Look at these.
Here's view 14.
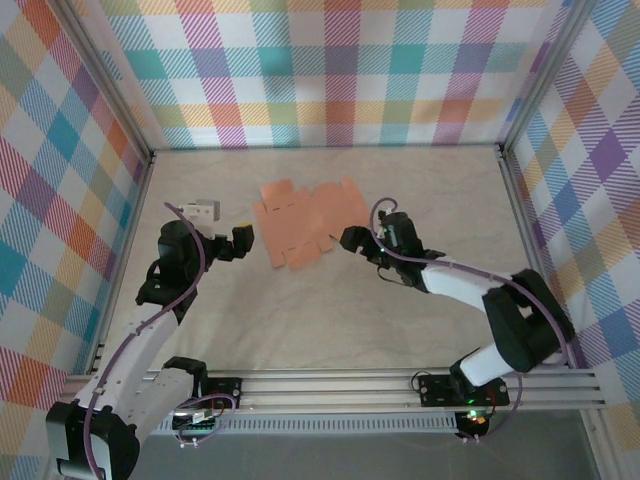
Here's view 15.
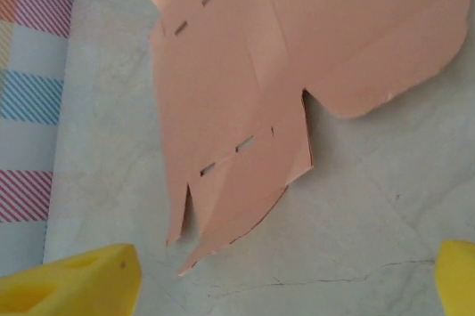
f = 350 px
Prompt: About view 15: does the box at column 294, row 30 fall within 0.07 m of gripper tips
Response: Nope.

